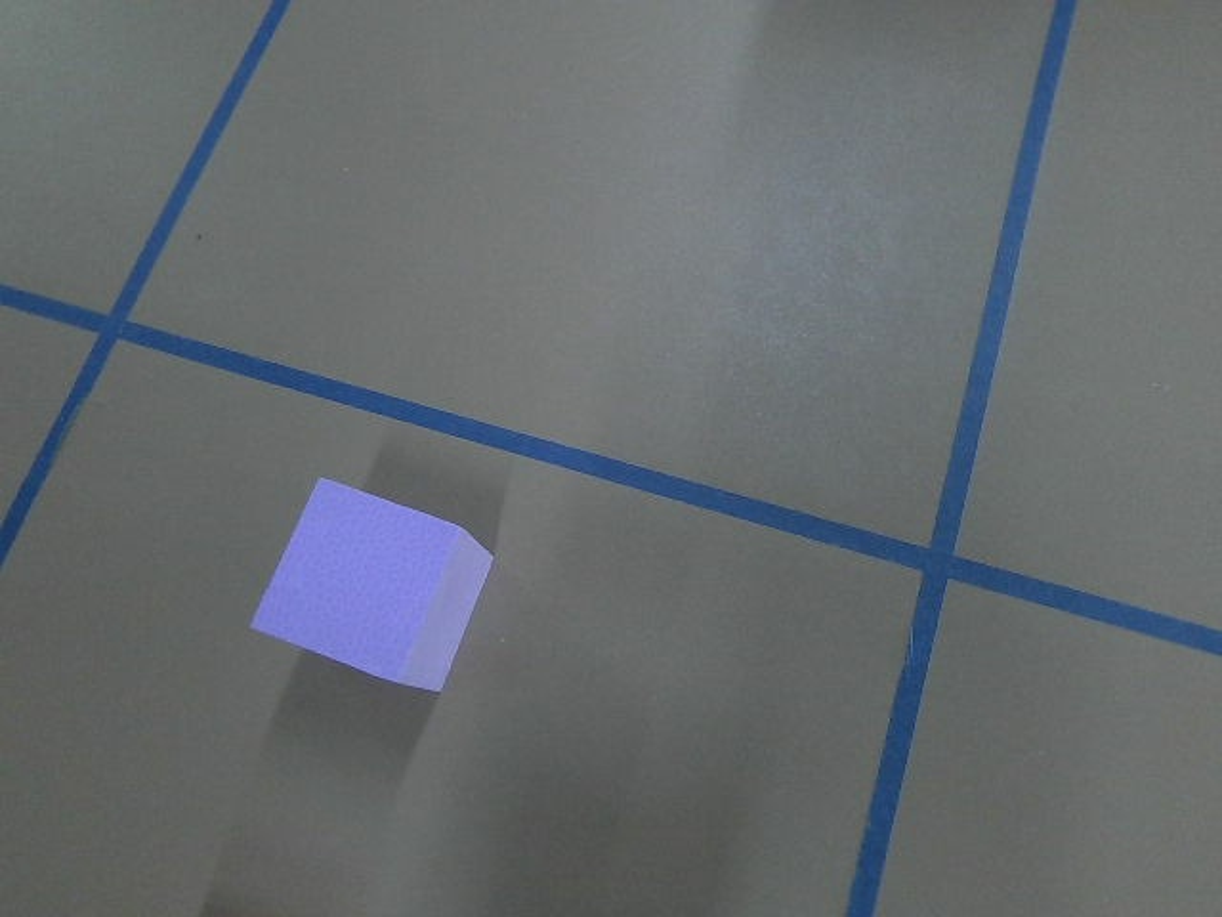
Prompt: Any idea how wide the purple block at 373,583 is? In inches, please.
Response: 3.1

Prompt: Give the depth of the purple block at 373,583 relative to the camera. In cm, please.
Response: 32.5

